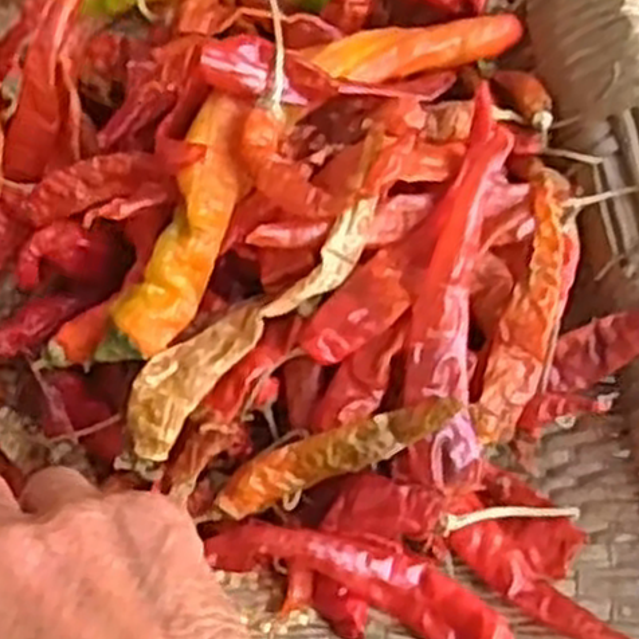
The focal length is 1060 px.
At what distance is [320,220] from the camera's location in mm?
329

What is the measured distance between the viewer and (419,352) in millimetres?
325

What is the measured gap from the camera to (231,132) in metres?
0.351

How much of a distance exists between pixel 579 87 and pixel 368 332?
0.120m

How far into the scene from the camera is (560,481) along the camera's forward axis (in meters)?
0.365

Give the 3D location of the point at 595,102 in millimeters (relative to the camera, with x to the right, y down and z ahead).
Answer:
(92, -72, 373)

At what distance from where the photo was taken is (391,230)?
1.134 ft

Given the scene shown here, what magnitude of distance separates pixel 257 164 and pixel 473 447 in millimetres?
110

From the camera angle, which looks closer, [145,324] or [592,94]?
[145,324]

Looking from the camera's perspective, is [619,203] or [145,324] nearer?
[145,324]

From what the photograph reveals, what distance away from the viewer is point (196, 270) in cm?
33.3

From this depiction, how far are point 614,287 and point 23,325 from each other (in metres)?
0.202

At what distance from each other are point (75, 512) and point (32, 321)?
0.130m

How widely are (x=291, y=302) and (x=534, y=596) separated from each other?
0.401 feet

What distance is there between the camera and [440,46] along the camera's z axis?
0.389 meters

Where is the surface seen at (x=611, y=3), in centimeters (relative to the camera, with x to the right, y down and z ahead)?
(9.7, -10.5, 37.5)

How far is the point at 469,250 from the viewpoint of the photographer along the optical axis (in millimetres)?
323

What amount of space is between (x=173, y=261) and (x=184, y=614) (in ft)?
0.400

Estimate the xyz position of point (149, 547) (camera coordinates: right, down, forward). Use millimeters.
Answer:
(-42, 56, 255)

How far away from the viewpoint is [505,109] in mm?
388
